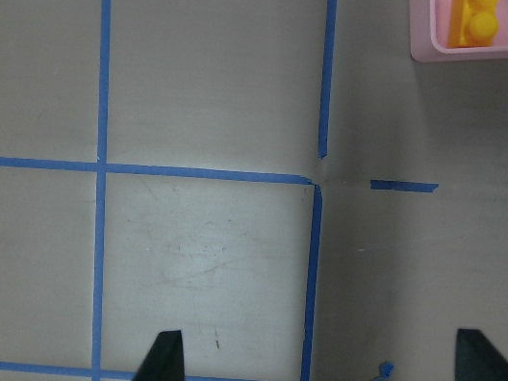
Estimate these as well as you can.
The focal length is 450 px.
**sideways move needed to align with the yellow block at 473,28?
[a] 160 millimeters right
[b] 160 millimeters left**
a

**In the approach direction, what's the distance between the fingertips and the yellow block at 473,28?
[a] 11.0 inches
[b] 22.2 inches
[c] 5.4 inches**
a

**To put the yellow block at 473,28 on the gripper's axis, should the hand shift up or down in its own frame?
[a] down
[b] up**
b

